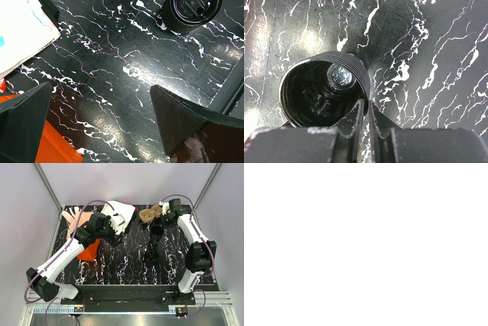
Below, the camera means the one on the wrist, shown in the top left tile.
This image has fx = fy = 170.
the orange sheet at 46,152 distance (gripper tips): 23.2 cm
